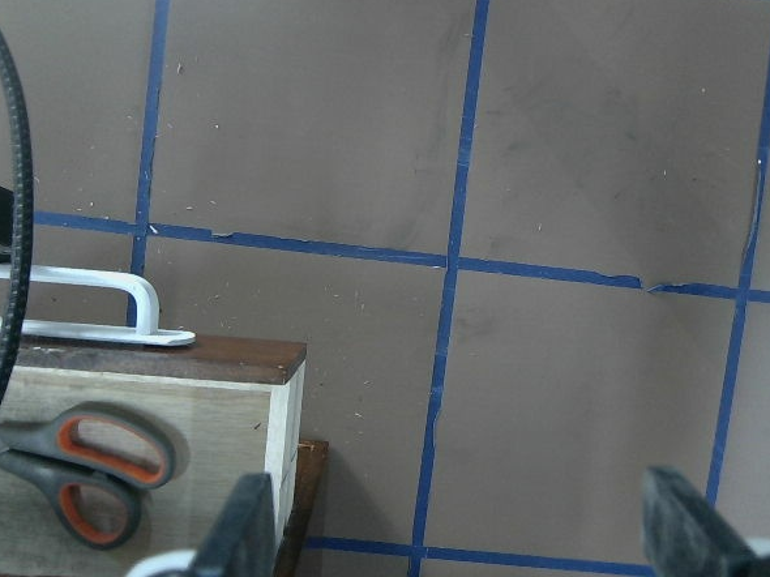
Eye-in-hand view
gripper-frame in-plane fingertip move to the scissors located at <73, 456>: 8 in left, 3 in down
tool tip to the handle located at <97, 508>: 11 in
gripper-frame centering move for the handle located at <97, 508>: 8 in left, 4 in down
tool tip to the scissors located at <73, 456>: 11 in
